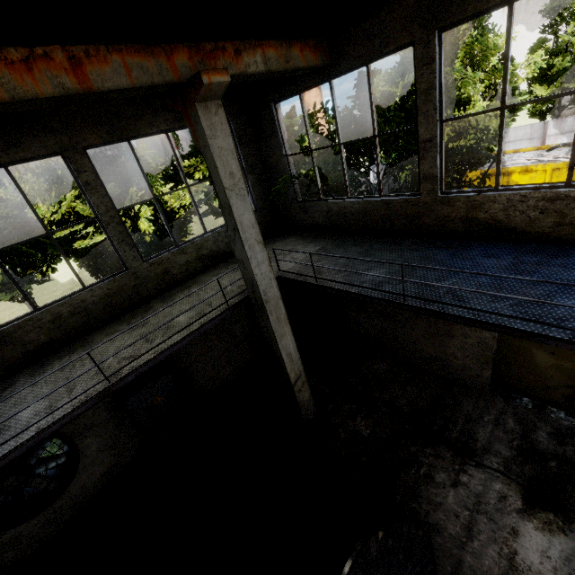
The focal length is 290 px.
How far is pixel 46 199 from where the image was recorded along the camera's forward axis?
32.9ft

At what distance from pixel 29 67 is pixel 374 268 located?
5.59 meters

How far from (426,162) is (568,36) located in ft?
76.7

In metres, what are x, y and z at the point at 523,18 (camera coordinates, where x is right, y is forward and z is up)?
(51.63, 62.94, 58.91)

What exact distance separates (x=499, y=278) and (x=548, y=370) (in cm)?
357

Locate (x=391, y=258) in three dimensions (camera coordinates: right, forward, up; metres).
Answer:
(2.15, 5.95, 0.60)

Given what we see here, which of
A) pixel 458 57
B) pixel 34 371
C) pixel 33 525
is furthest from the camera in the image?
pixel 458 57

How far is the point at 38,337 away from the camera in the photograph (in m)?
5.86

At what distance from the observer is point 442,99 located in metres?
5.01

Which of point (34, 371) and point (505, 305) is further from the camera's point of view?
point (34, 371)

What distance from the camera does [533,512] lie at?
5.06 meters

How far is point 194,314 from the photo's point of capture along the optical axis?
599 cm

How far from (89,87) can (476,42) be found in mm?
13272

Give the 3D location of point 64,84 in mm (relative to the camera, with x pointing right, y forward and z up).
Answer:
(-2534, 3264, 2300)

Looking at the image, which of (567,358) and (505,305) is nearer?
(505,305)

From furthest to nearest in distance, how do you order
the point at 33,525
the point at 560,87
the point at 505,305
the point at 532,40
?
the point at 532,40 → the point at 560,87 → the point at 33,525 → the point at 505,305

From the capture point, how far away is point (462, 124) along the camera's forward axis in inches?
401

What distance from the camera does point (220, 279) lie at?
7316mm

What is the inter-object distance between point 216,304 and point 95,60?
418cm

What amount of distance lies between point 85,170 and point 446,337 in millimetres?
9052

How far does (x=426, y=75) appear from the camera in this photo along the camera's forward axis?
16.2 ft

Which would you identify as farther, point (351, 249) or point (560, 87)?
point (560, 87)

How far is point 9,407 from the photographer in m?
4.78
